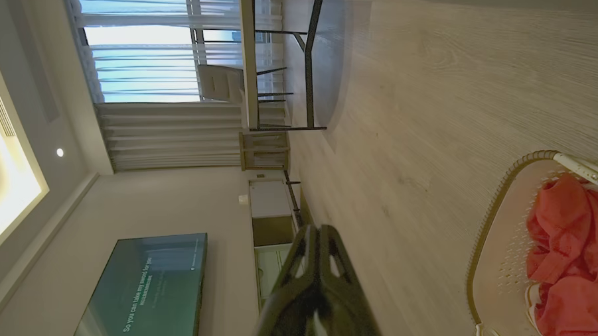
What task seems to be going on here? Probably handling laundry
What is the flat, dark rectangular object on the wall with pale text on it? It is a television.
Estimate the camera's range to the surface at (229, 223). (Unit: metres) approx. 3.40 m
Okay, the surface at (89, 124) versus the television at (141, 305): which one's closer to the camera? the television at (141, 305)
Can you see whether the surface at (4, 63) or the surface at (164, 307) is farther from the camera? the surface at (4, 63)
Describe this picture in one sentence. A sideways view of a bright room shows a dark gripper over a pale wood floor, with a basket of reddish cloth, a wall-mounted screen, a table, and curtained windows.
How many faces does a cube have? Six faces
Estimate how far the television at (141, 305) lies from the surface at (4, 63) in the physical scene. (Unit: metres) approx. 2.56 m
